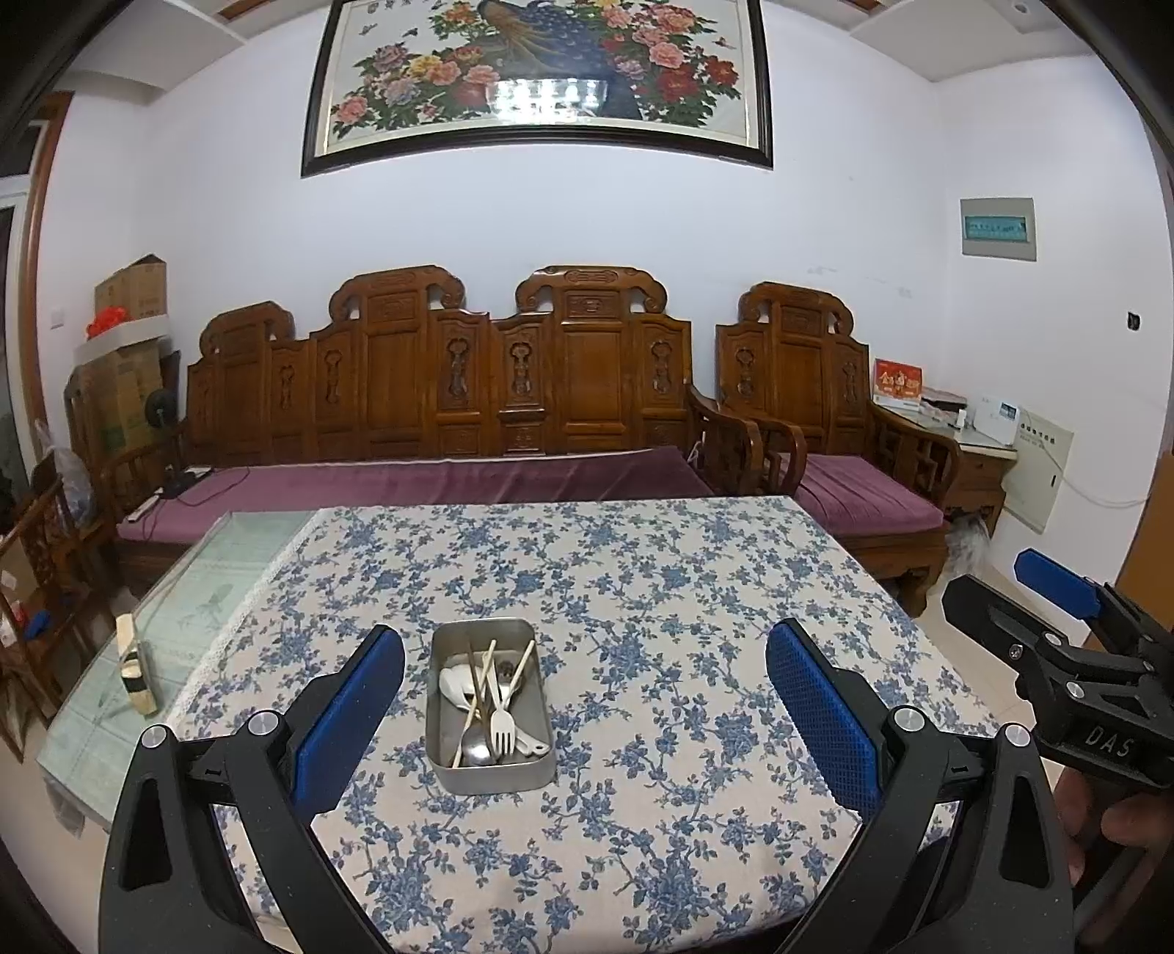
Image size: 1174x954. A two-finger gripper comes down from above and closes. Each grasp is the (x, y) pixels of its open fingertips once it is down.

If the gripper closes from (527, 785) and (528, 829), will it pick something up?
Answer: No

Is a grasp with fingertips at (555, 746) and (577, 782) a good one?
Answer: No

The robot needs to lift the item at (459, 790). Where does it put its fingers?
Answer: [[500, 762], [517, 801]]

